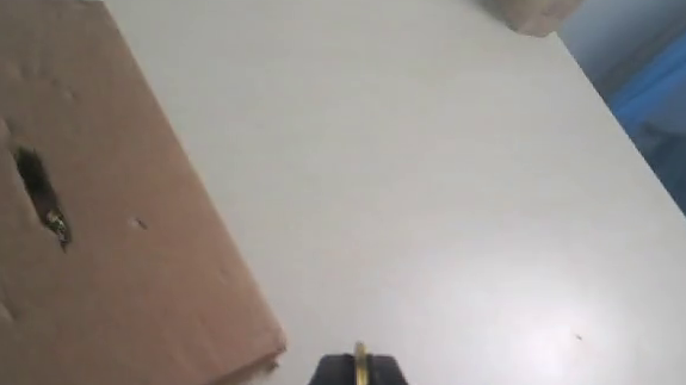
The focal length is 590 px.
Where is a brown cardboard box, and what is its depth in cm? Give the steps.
Position in the image: (536, 8)
Edges: (500, 9), (576, 9)
Size in pixels = 576 - 500 = 76 px
True size ~ 11.0 cm
Distance = focal length * true size / size in pixels = 590 * 11.0 / 76 = 85.4 cm
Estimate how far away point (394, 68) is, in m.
0.618
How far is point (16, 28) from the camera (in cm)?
26.2
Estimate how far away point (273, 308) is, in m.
0.389
